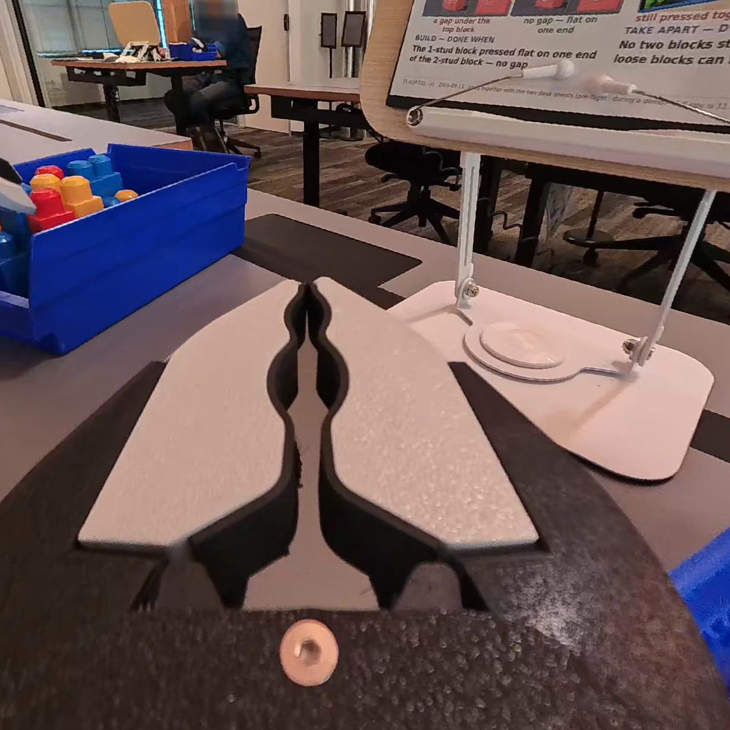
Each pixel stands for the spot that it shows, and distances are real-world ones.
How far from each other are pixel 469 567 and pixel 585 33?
313 mm

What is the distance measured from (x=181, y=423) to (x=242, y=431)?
0.01 metres

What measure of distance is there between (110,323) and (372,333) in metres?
0.36

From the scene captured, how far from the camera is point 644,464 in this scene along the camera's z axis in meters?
0.30

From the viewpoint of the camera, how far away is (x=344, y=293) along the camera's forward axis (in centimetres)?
11.7

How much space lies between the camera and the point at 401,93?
1.098ft

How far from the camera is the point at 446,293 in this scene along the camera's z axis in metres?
0.47

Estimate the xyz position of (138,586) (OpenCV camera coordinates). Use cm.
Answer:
(-2.8, 2.7, 5.9)

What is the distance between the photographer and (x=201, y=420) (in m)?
0.08

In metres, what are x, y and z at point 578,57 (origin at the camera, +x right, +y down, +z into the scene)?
(0.119, -0.176, 0.272)

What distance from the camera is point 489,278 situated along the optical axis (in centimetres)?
50.7

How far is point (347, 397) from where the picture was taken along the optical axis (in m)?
0.09

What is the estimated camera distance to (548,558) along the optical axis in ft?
0.23

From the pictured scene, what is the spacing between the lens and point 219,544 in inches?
2.63

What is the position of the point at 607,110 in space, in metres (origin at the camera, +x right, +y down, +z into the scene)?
(0.130, -0.141, 0.267)

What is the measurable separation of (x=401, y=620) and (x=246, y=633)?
1.7 cm
